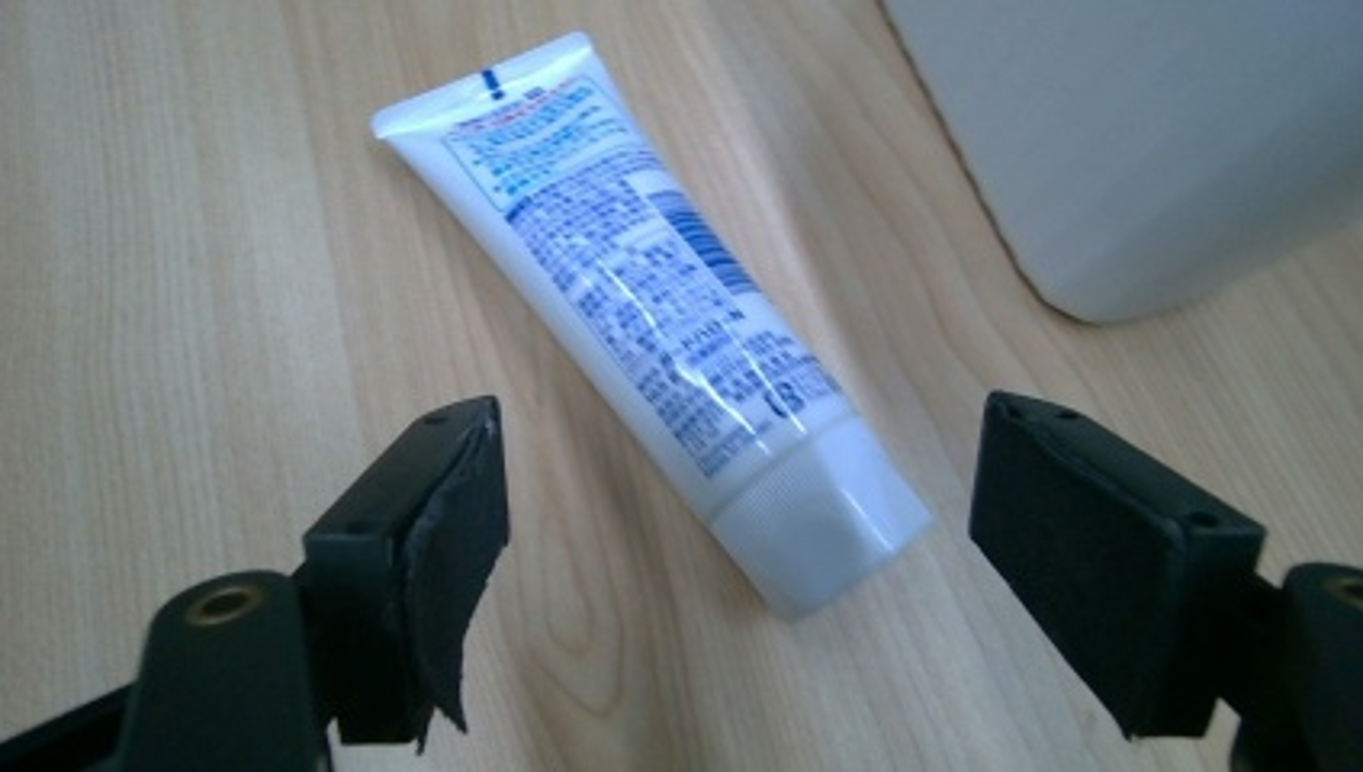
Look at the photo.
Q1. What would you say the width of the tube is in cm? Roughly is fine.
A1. 4 centimetres

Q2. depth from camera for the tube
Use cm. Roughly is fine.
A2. 14 centimetres

